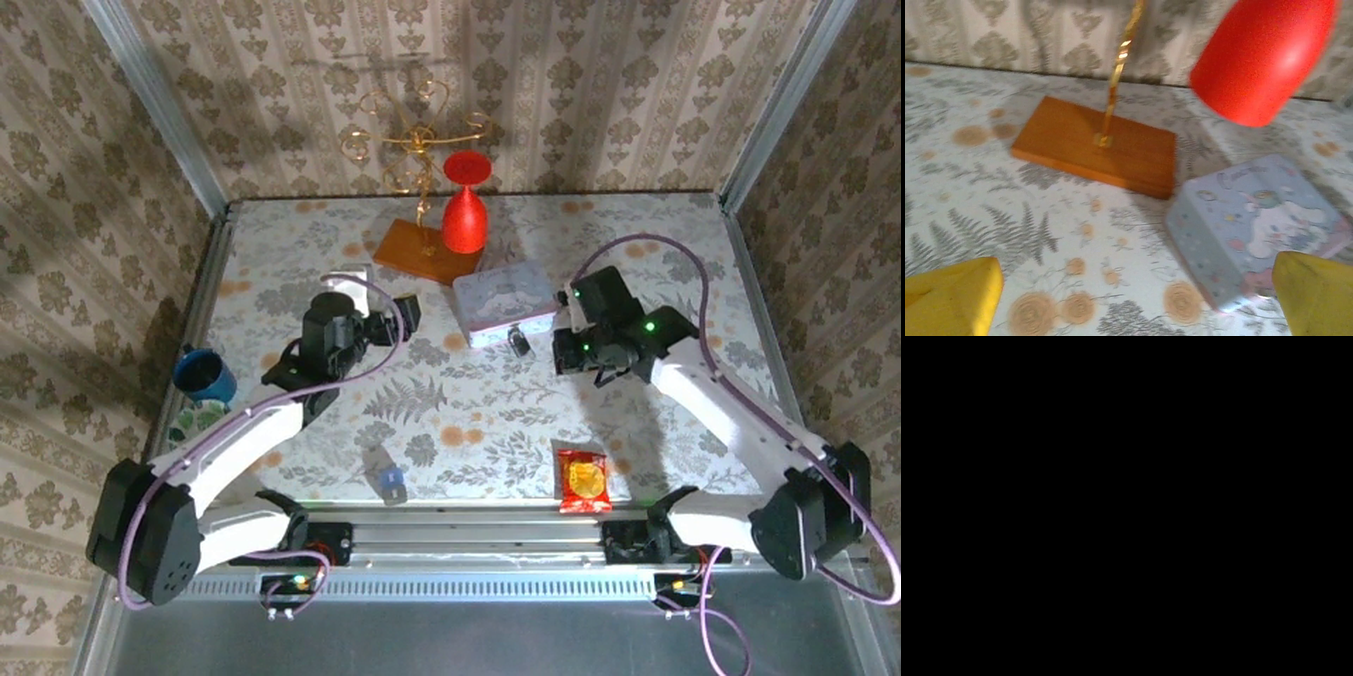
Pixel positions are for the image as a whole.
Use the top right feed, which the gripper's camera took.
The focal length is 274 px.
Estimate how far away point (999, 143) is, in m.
0.358
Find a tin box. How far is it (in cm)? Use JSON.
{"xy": [1255, 226], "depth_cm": 27.3}
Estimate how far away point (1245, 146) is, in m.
0.483
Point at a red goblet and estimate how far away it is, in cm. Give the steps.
Pixel: (1262, 56)
Opposite edges: (1221, 21), (1307, 76)
Size in the image = √((1307 − 1221)² + (76 − 21)²) = 102 px
Real size ≈ 7.5 cm
Distance = focal length × real size / size in the image = 274 × 7.5 / 102 = 20.1 cm
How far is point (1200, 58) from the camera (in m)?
0.221
